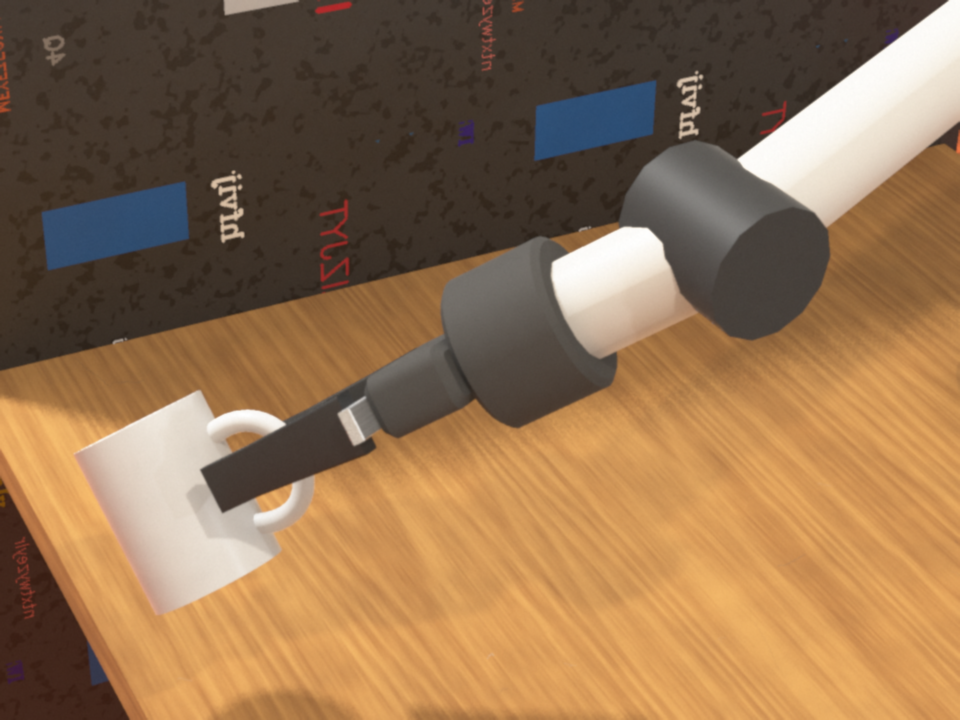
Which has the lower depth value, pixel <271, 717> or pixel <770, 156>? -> Pixel <770, 156>.
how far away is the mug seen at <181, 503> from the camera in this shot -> Approximately 100.0 cm.
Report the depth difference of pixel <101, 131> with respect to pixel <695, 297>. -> Approximately 37.0 cm.
